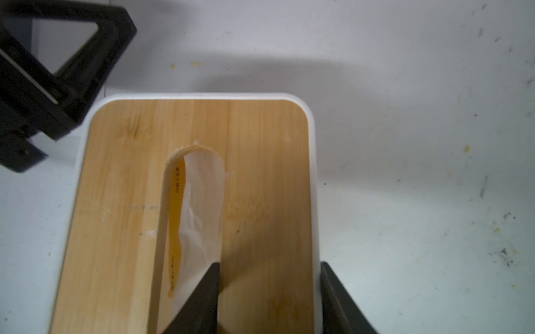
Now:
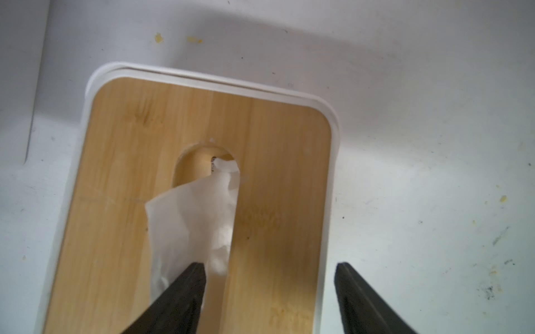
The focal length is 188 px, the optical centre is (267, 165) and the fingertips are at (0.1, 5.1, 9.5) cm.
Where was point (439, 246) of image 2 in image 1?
[426, 205]
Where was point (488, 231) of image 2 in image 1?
[469, 182]
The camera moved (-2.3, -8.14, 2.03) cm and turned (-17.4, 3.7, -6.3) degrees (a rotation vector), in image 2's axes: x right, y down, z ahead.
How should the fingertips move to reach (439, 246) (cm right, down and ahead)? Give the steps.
In image 1: (426, 205)
Lens distortion: small
Corrected for the turn = (426, 205) rotated by (17.4, -3.7, 6.3) degrees = (400, 162)
Disparity in y = 162 − 246 = -84 px
Pixels from centre = 162 − 165 = -3 px
Depth = (focal length × move down − pixels from centre × move ahead) / disparity = (188 × (-8.14) − (-3) × 2.03) / (-84) = (-1530.32 − (-6.09)) / (-84) = -1524.23 / (-84) = 18.1 cm
Right of the camera ≈ 16.6 cm
Down from the camera ≈ 7.3 cm
From the fingertips = (right, down, depth) − fingertips = (16.6, 7.3, 18.1) − (0.1, 5.1, 9.5) = (16.5, 2.2, 8.6) cm
If I closed now, would that point be between the fingertips? no
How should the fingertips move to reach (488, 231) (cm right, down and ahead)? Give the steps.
In image 1: (469, 182)
Lens distortion: small
Corrected for the turn = (469, 182) rotated by (17.4, -3.7, 6.3) degrees = (445, 146)
Disparity in y = 146 − 231 = -85 px
Pixels from centre = 146 − 165 = -19 px
Depth = (focal length × move down − pixels from centre × move ahead) / disparity = (188 × (-8.14) − (-19) × 2.03) / (-85) = (-1530.32 − (-38.57)) / (-85) = -1491.75 / (-85) = 17.6 cm
Right of the camera ≈ 20.8 cm
Down from the camera ≈ 5.7 cm
From the fingertips = (right, down, depth) − fingertips = (20.8, 5.7, 17.6) − (0.1, 5.1, 9.5) = (20.7, 0.6, 8.1) cm
If I closed now, would that point be between the fingertips? no
